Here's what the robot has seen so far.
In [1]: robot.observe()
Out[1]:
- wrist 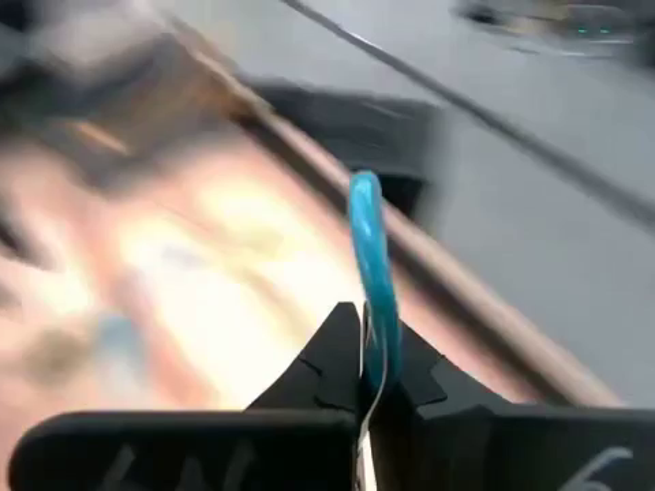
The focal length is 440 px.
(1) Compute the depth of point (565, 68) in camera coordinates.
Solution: roughly 6.9 ft
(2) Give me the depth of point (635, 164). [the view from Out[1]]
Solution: roughly 5.7 ft
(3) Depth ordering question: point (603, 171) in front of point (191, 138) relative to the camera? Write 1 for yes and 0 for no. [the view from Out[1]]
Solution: 0
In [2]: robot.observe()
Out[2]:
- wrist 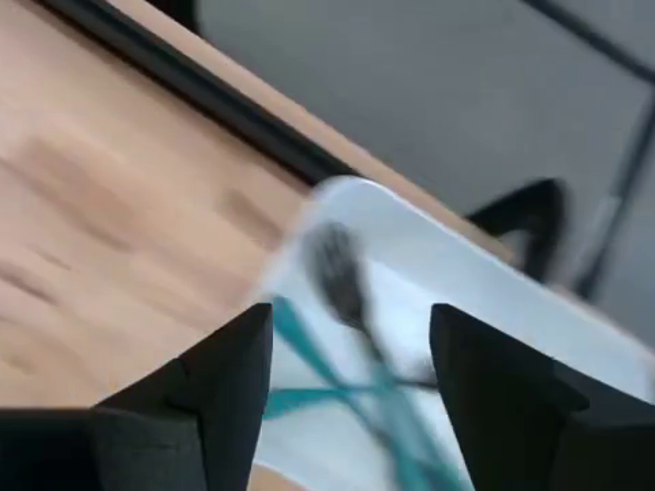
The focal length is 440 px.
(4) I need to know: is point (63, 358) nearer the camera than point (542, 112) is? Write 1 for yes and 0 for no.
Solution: 1
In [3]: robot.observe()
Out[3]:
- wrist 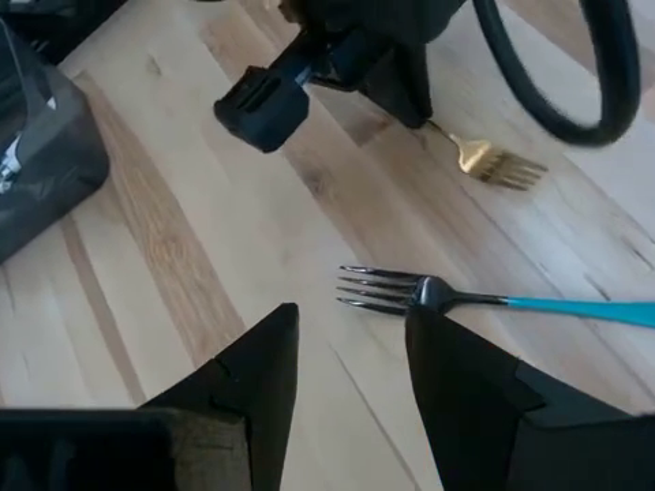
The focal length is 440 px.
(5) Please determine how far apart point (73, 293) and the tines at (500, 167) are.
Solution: roughly 1.1 ft
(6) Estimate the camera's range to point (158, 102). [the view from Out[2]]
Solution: roughly 0.9 ft
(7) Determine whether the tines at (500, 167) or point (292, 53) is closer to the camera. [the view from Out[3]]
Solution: point (292, 53)
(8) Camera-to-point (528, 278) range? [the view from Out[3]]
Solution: roughly 0.8 ft
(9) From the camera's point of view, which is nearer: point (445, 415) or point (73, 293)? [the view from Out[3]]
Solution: point (445, 415)
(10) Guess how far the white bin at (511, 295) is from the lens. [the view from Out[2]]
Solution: roughly 0.8 ft
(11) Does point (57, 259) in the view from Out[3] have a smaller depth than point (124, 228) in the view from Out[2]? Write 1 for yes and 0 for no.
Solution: 0
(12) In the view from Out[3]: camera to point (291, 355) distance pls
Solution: roughly 0.3 ft
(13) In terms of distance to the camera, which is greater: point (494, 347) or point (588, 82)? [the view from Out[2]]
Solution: point (588, 82)
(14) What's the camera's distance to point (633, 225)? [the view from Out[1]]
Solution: roughly 5.1 ft
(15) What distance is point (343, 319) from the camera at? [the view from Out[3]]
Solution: roughly 0.9 ft
